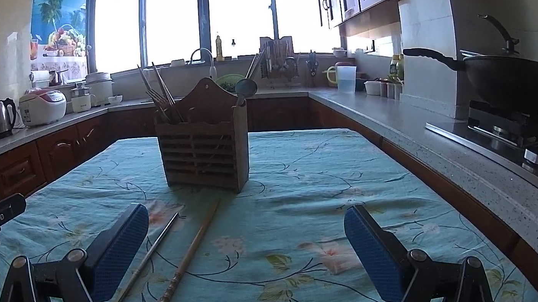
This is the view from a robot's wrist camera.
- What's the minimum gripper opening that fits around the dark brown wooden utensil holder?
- Roughly 148 mm
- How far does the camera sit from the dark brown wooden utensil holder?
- Roughly 354 mm
